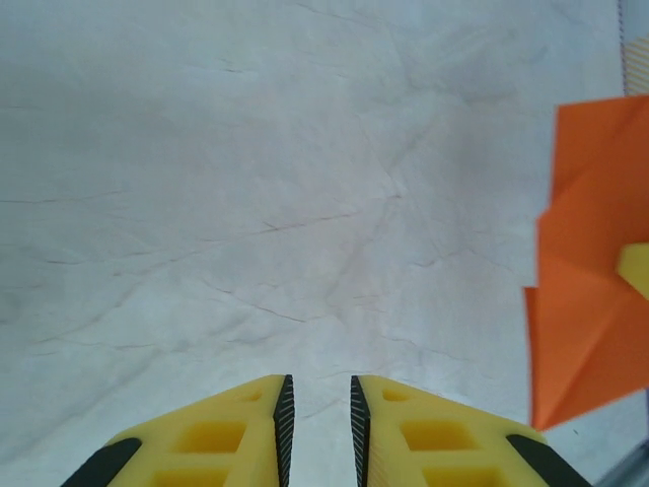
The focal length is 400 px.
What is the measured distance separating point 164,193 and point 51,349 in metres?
0.073

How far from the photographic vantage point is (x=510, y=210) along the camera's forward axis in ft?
1.137

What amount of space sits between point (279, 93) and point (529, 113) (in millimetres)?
287

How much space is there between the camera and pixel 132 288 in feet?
0.529

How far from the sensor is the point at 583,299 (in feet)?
0.674

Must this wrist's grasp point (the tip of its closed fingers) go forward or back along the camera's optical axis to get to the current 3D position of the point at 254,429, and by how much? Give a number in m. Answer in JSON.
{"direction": "back", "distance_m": 0.028}

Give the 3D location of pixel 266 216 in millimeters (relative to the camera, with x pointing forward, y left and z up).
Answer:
(201, 26, 14)

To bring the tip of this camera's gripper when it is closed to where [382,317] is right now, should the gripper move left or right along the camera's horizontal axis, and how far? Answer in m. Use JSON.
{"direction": "right", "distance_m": 0.039}

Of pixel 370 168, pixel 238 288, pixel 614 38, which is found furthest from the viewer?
pixel 614 38

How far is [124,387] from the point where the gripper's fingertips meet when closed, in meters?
0.103

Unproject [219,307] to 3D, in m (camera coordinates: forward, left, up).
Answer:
(0.183, 0.046, -0.029)

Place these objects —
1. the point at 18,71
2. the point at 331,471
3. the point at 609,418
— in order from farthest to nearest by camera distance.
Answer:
the point at 609,418
the point at 331,471
the point at 18,71

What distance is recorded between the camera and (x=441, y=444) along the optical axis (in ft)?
0.228

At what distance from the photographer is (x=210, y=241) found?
7.18 inches

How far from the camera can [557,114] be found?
0.200m

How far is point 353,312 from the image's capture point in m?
0.231

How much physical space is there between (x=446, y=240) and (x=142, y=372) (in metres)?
0.215

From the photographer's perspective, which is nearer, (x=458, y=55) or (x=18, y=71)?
(x=18, y=71)

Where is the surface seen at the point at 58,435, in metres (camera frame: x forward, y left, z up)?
(0.143, 0.095, -0.069)

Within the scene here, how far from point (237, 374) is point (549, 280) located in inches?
6.61

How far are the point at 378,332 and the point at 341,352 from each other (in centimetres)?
3.1

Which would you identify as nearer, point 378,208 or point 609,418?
point 378,208

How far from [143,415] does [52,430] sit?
0.031 m

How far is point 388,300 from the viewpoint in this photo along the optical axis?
0.817 feet

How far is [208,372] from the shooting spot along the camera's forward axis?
0.178m

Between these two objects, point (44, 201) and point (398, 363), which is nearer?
point (44, 201)

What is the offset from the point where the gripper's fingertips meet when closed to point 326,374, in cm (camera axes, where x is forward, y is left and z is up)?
(12.4, -0.3, -3.6)
